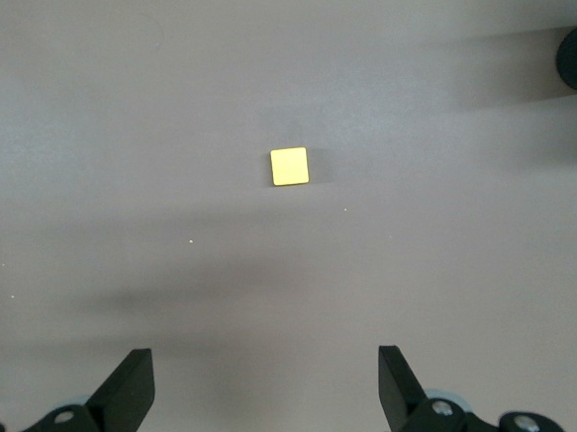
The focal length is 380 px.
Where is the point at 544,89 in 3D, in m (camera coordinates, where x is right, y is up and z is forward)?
(0.374, 0.185, 0.550)

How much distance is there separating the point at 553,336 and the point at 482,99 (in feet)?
1.286

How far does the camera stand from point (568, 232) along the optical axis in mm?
578

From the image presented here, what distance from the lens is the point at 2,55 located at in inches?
22.56

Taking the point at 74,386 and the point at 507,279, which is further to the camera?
the point at 74,386

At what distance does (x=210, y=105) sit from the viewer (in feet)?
1.876

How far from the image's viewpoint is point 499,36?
1.781 ft

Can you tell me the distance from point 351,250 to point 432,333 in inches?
7.46

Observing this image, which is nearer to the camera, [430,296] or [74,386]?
[430,296]

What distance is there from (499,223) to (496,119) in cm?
15.8

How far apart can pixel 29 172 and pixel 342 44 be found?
0.519 metres

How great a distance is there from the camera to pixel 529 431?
0.092 m

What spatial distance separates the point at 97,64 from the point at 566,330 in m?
0.835

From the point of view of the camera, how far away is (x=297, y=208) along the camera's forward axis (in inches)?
23.17

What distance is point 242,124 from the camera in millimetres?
574

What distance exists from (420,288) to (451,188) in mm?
162

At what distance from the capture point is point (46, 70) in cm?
57.4

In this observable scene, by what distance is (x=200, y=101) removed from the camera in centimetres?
57.1

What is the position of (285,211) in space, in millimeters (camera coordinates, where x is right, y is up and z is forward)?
(-5, 8, 590)

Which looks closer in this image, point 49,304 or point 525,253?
point 525,253

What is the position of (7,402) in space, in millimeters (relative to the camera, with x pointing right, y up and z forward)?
(-480, -319, 653)
